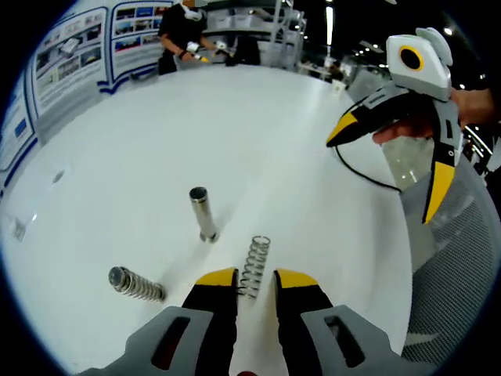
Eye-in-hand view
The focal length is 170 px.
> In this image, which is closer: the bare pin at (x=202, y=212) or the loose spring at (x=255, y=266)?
the bare pin
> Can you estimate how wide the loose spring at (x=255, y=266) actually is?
1.6 centimetres
